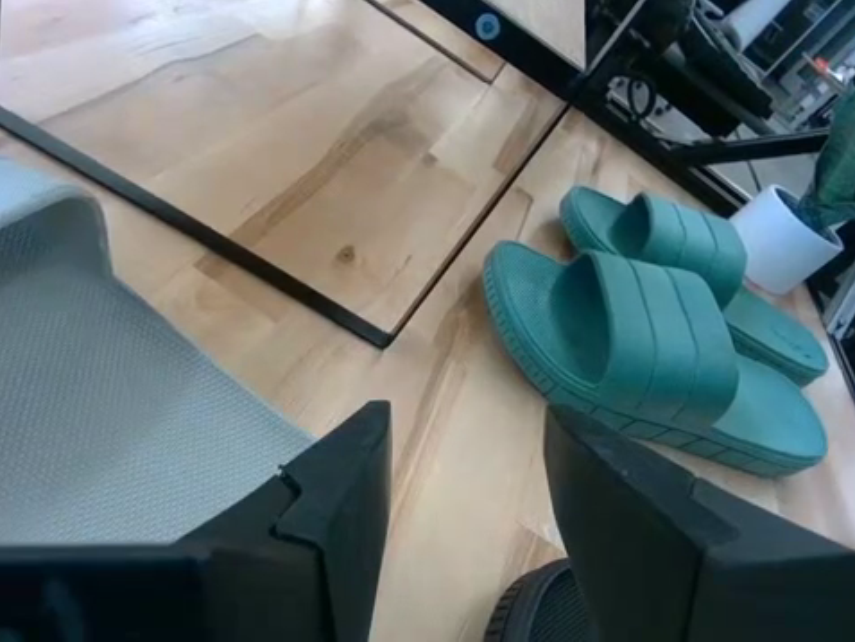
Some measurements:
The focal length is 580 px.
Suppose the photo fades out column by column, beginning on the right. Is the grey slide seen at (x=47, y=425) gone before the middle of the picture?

no

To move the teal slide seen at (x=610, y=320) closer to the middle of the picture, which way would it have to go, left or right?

left

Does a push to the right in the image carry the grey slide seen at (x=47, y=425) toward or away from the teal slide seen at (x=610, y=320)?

toward

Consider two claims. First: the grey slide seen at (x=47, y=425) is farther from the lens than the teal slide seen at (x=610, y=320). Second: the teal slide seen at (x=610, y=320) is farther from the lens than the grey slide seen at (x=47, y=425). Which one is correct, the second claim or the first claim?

the second claim

